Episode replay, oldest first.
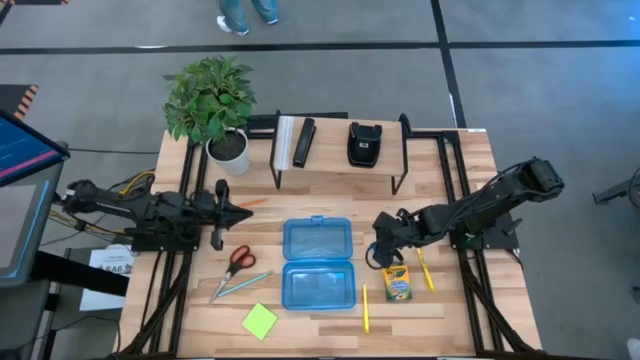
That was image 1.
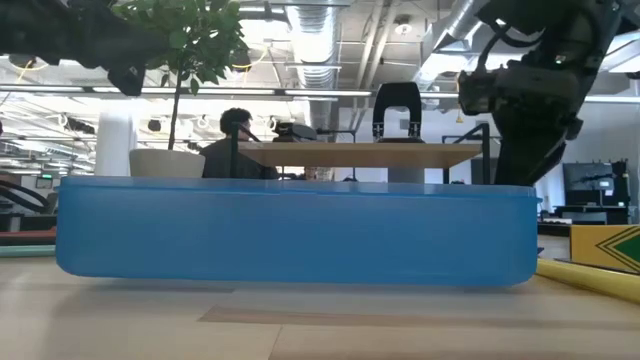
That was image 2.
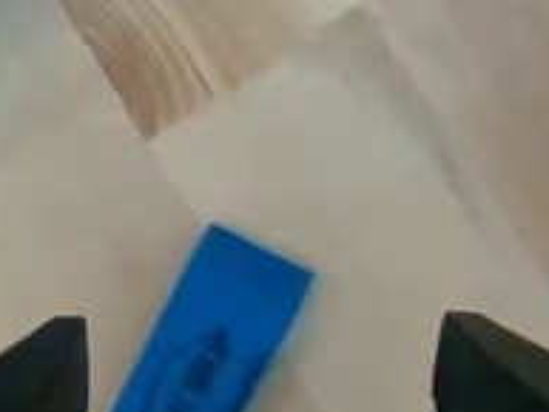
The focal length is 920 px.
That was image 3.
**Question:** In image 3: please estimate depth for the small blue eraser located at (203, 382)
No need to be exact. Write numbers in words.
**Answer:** fifteen centimetres

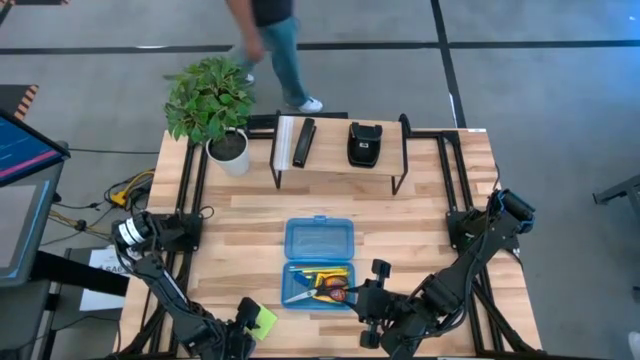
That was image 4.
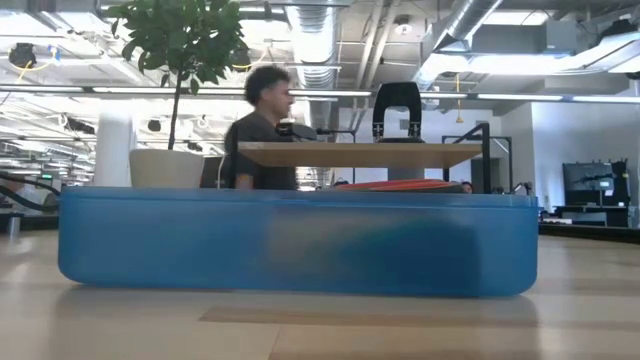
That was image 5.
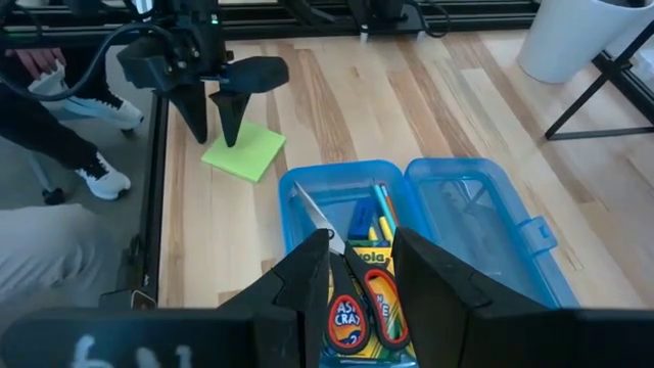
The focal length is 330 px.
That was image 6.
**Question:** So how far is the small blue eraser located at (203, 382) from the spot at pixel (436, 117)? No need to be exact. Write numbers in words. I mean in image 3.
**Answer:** six centimetres

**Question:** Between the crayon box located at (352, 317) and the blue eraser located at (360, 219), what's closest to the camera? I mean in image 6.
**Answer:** the crayon box

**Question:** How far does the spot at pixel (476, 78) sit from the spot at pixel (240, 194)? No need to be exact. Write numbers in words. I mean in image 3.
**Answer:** five centimetres

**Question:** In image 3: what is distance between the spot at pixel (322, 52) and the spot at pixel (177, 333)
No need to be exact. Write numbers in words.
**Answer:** five centimetres

